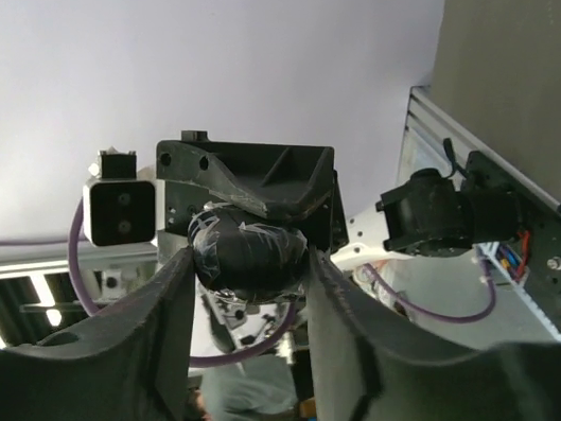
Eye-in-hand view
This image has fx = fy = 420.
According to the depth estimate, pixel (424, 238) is 16.8 inches from the camera.
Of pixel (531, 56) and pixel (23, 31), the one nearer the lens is pixel (531, 56).
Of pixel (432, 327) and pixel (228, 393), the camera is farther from pixel (228, 393).
